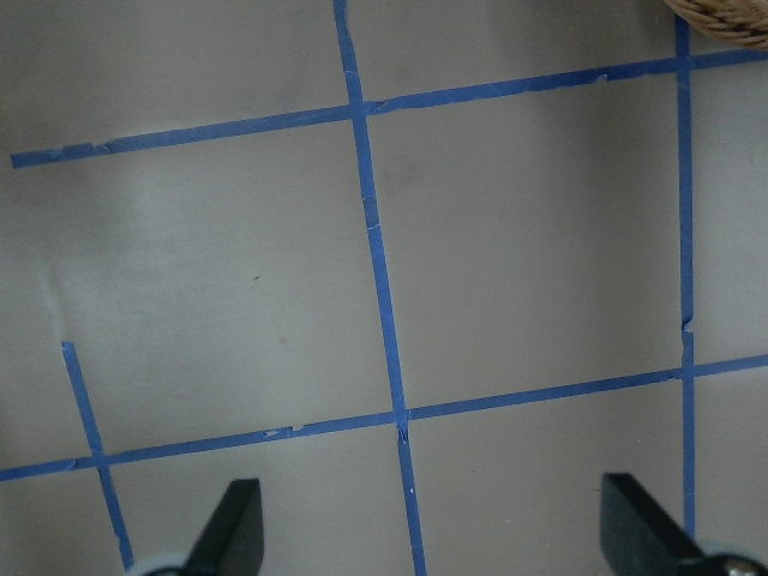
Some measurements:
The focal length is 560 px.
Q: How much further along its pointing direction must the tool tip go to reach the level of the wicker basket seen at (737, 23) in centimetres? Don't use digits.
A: nineteen centimetres
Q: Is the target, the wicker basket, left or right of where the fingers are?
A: right
